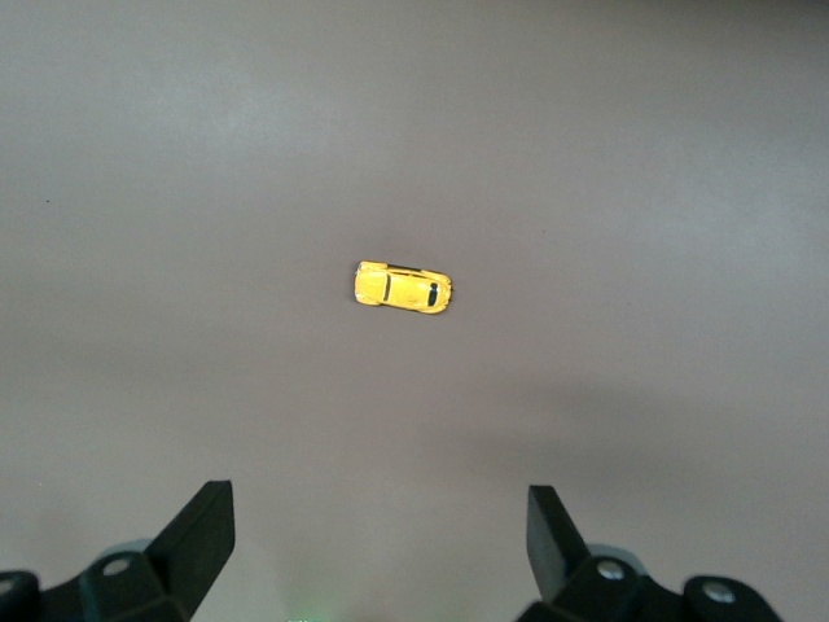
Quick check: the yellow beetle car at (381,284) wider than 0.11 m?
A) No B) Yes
A
